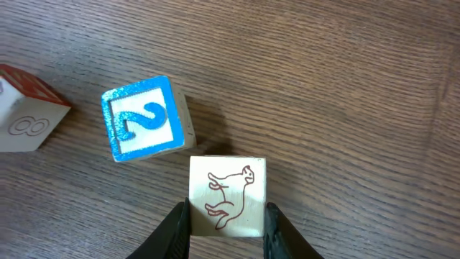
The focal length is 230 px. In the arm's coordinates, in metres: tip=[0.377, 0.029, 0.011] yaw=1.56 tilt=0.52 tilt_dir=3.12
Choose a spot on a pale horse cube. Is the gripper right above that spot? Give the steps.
Pale horse cube: pixel (227, 196)
Spot straight below the gripper: (227, 214)
Gap right in the image ≈ 0.000 m
Gap up in the image ≈ 0.008 m
Image right, in the arm's axes = (cos(yaw), sin(yaw)) = (cos(1.56), sin(1.56)) = (0.011, 1.000)
Image up, in the arm's axes = (-sin(yaw), cos(yaw)) = (-1.000, 0.011)
Move = gap right × image right + gap up × image up = 0.000 × (0.011, 1.000) + 0.008 × (-1.000, 0.011) = (-0.008, 0.000) m
Target = tip + move = (0.377, 0.029) + (-0.008, 0.000) = (0.369, 0.029) m
Distance to move = √((-0.008)² + 0.000²) = 0.008 m
Lined up (within 0.02 m)? 0.008 < 0.02, so yes
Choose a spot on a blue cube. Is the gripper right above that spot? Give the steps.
Blue cube: pixel (141, 119)
Spot straight below the gripper: (227, 214)
Gap right in the image ≈ -0.034 m
Gap up in the image ≈ 0.038 m
Image right, in the arm's axes = (cos(yaw), sin(yaw)) = (cos(1.56), sin(1.56)) = (0.011, 1.000)
Image up, in the arm's axes = (-sin(yaw), cos(yaw)) = (-1.000, 0.011)
Move = gap right × image right + gap up × image up = -0.034 × (0.011, 1.000) + 0.038 × (-1.000, 0.011) = (-0.038, -0.034) m
Target = tip + move = (0.377, 0.029) + (-0.038, -0.034) = (0.339, -0.005) m
Distance to move = √((-0.038)² + (-0.034)²) = 0.051 m
Lined up (within 0.02 m)? 0.051 ≥ 0.02, so no
